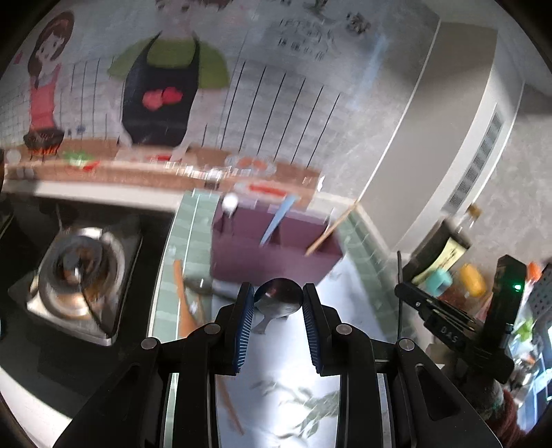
range to the dark metal ladle bowl at column 278, row 302: 5 inches
depth of the purple holder at column 272, row 257: 11 inches
direct distance the wooden spatula at column 182, row 303–the dark metal ladle bowl at column 278, row 302: 8 inches
the wooden spatula at column 182, row 303 observed depth: 11 inches
